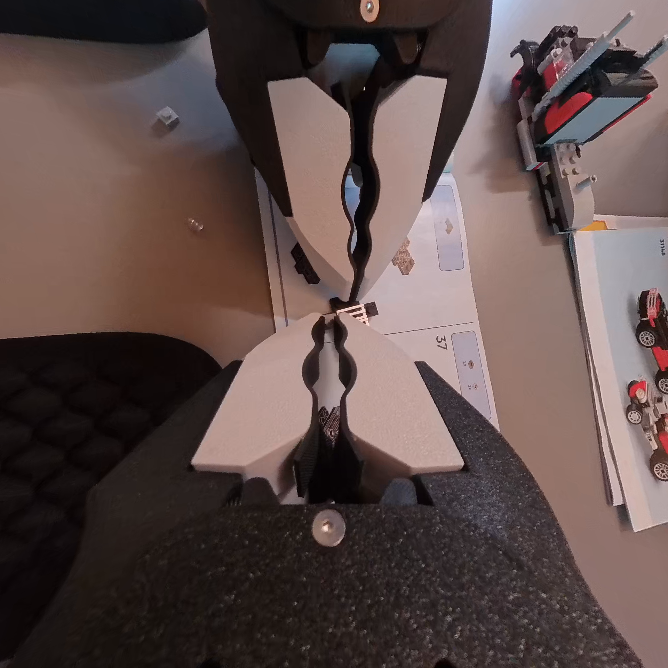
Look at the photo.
With the surface at (x=89, y=394) as zero, what's the depth of the surface at (x=536, y=133)? Answer in m. Round it. Answer in JSON.
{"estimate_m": 0.06}
the black plate @ (x=370, y=308) further than 0.07 metres from cam
Answer in JSON.
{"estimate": true}
Tell me the distance from the viewpoint to the surface at (x=6, y=568). Answer in m. Round it. Answer in JSON.
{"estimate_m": 0.11}
Give me the depth of the surface at (x=268, y=268). Answer in m. Round it. Answer in JSON.
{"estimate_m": 0.16}
From the camera, how far is the surface at (x=175, y=466)? Answer in m. Round it. Answer in JSON.
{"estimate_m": 0.06}
